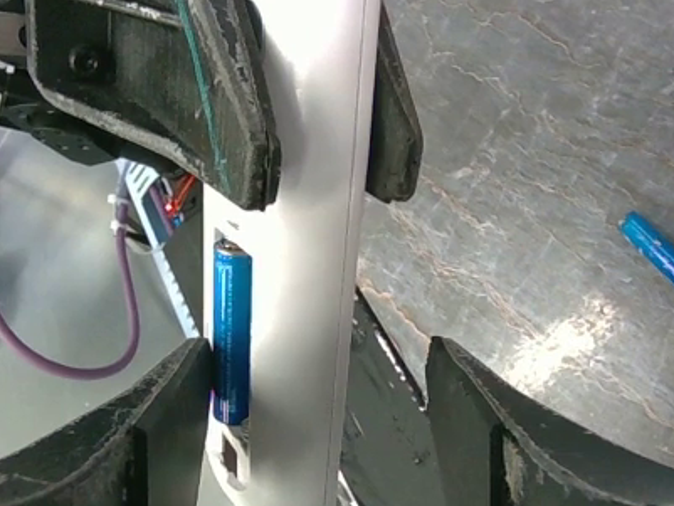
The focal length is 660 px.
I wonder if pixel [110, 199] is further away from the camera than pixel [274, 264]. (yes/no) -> Yes.
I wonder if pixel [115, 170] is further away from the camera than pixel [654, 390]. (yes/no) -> Yes.
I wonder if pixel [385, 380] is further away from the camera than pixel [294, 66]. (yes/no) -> Yes.
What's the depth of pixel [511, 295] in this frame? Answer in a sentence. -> Along the camera's viewing axis, pixel [511, 295] is 311 mm out.
